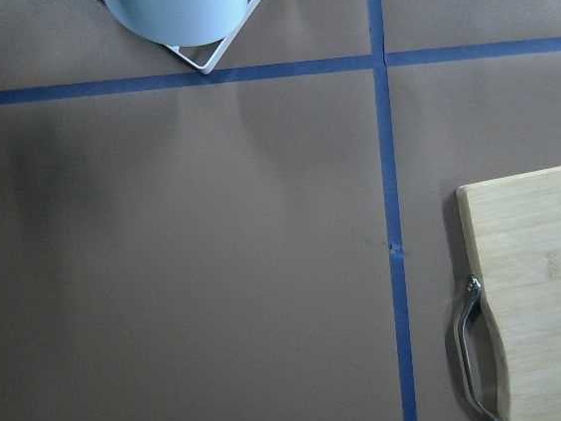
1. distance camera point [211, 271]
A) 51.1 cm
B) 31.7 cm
B)
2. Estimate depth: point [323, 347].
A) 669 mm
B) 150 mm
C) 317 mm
C)
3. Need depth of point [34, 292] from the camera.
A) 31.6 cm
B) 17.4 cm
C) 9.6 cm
A)
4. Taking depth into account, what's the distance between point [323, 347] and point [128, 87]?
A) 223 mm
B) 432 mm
A)
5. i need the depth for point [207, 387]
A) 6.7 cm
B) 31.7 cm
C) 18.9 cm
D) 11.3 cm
B)
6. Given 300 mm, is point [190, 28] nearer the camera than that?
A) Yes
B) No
A)
